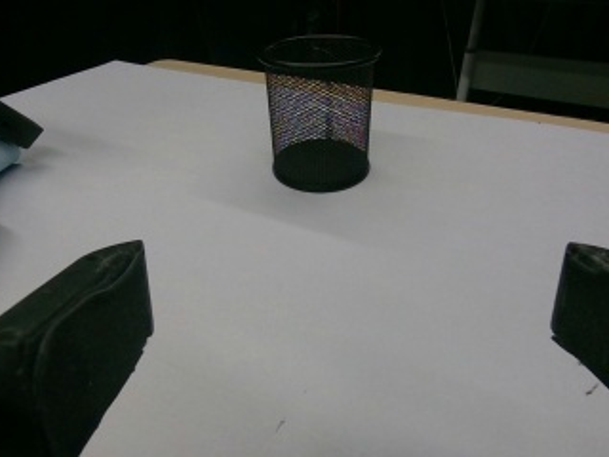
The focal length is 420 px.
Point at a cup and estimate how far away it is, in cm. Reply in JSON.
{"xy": [318, 65], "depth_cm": 26.9}
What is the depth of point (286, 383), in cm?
19.6
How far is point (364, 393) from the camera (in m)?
0.191
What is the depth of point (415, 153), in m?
0.376
